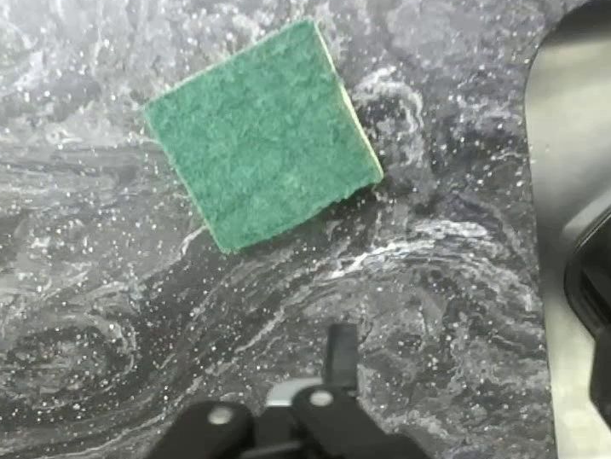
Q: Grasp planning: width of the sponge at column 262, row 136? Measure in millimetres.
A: I'd say 77 mm.
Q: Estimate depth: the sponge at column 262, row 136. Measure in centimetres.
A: It's roughly 25.5 cm from the lens.
